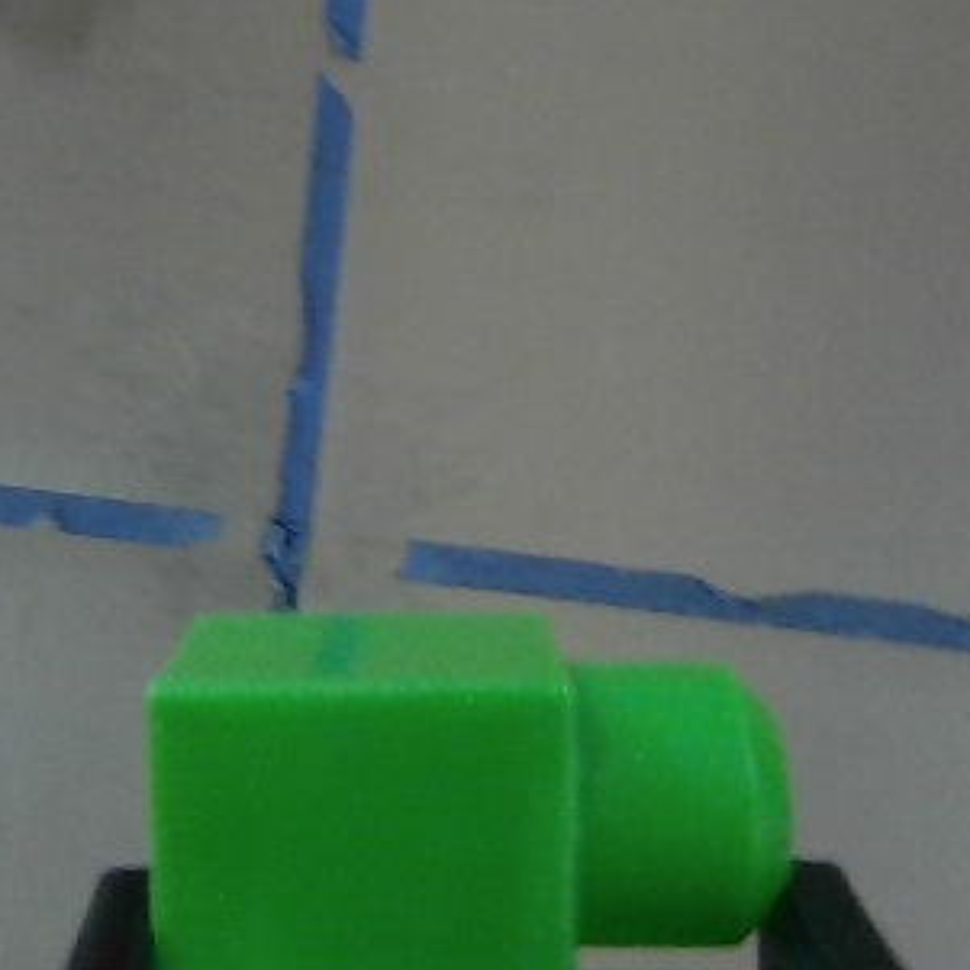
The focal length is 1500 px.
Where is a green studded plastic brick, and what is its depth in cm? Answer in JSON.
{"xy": [407, 807], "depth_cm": 13.5}
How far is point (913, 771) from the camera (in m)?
0.36
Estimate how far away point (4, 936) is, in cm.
37.4
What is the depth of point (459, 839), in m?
0.14
